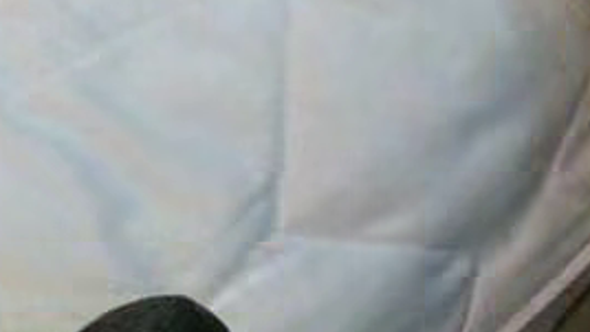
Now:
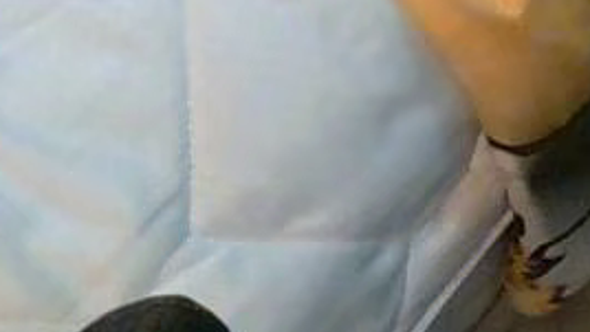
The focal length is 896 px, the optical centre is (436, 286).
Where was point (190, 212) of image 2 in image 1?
[278, 208]
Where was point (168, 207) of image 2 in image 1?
[258, 202]
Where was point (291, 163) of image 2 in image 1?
[378, 170]
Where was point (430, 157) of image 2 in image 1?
[507, 177]
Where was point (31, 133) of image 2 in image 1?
[141, 122]
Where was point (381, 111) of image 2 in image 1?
[466, 128]
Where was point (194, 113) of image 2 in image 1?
[292, 115]
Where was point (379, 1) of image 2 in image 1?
[472, 24]
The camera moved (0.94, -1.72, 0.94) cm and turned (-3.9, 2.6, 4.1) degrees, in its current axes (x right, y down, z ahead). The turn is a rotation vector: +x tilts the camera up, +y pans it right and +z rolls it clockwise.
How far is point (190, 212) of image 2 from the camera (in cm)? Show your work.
Match in image 1: (278, 208)
Lens distortion: small
Without the rotation = (278, 208) rotated by (3.9, -2.6, -4.1) degrees = (227, 158)
Disparity in y = 158 − 212 = -54 px
Pixels from centre = 158 − 286 = -128 px
Depth = (focal length × move down − pixels from centre × move ahead) / disparity = (896 × (-1.72) − (-128) × 0.94) / (-54) = (-1541.12 − (-120.32)) / (-54) = -1420.8 / (-54) = 26.3 cm
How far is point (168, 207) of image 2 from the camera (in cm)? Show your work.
Match in image 1: (258, 202)
Lens distortion: small
Without the rotation = (258, 202) rotated by (3.9, -2.6, -4.1) degrees = (206, 154)
Disparity in y = 154 − 207 = -53 px
Pixels from centre = 154 − 286 = -132 px
Depth = (focal length × move down − pixels from centre × move ahead) / disparity = (896 × (-1.72) − (-132) × 0.94) / (-53) = (-1541.12 − (-124.08)) / (-53) = -1417.04 / (-53) = 26.7 cm
